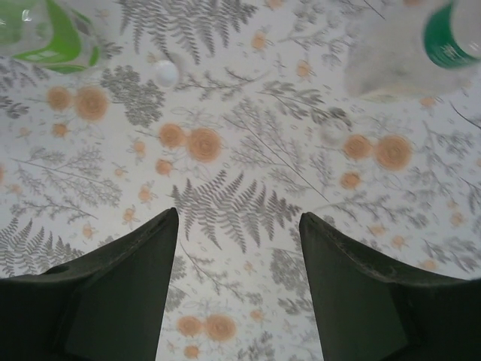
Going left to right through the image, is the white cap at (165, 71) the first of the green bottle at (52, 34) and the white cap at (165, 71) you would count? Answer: no
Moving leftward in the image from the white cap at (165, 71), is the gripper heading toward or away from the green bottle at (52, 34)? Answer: toward
